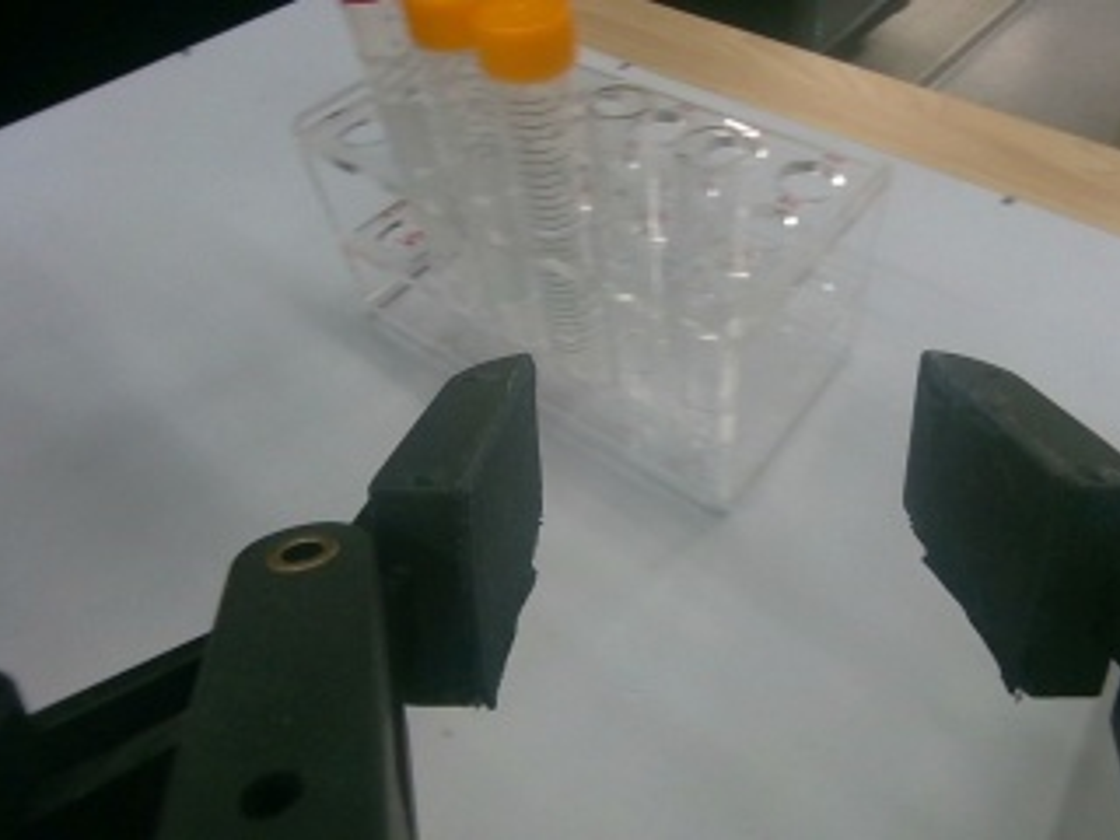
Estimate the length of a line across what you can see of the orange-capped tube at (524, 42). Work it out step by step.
Actual size ~ 2.0 cm
Edges: (477, 42), (575, 42)
Apparent size = 575 - 477 = 98 px
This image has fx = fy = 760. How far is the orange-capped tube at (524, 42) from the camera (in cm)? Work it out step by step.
Depth = focal length * actual size / apparent size = 760 * 2.0 / 98 = 15.5 cm
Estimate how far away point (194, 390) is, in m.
0.253
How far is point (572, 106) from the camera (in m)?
0.169
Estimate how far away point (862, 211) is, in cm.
19.8
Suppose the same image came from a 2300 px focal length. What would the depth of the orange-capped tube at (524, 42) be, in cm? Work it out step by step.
Depth = focal length * actual size / apparent size = 2300 * 2.0 / 98 = 46.9 cm
